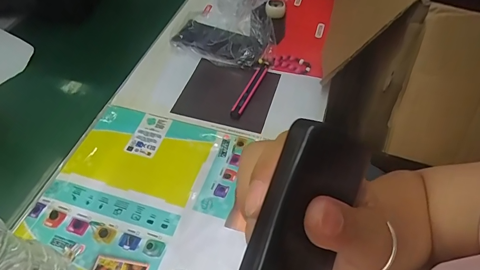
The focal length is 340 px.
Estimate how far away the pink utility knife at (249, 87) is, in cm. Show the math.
Edges: (266, 61), (233, 118)
True span across the view ≈ 10.9 cm
Span in the image = sqrt((266 - 233)^2 + (118 - 61)^2) = 66 px
Depth = focal length * true span / span in the image = 340 * 10.9 / 66 = 56.2 cm
